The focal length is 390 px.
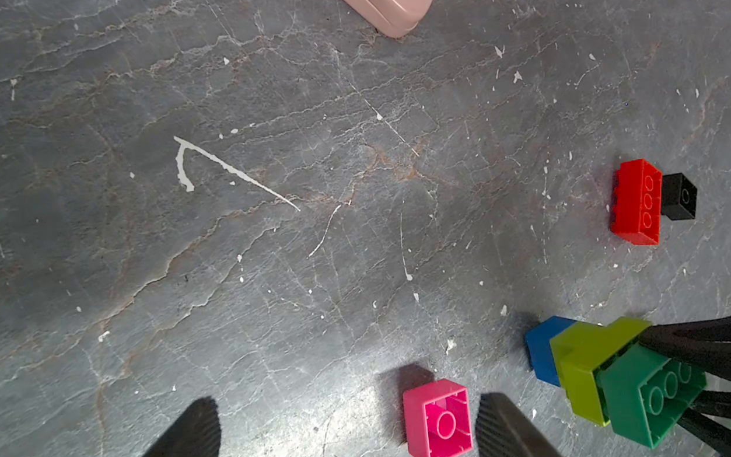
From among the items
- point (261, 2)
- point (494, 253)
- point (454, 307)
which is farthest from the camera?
point (494, 253)

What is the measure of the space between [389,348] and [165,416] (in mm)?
116

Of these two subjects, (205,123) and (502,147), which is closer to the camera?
(205,123)

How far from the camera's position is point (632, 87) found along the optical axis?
391 mm

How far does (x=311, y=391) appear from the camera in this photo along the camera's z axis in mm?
205

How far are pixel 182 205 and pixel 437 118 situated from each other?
16.6cm

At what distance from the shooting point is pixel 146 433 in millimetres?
167

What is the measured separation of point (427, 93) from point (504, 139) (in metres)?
0.07

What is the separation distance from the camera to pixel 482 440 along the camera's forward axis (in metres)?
0.10

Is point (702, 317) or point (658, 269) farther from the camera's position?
point (702, 317)

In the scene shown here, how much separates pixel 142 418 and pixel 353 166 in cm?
15.1

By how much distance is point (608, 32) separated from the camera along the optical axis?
376 millimetres

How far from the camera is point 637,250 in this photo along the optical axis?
37.3 centimetres

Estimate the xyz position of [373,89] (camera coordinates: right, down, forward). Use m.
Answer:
(0.004, -0.080, 0.235)

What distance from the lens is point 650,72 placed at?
41.3cm

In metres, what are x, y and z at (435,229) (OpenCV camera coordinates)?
(0.044, 0.000, 0.252)

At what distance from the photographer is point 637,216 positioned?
1.110ft
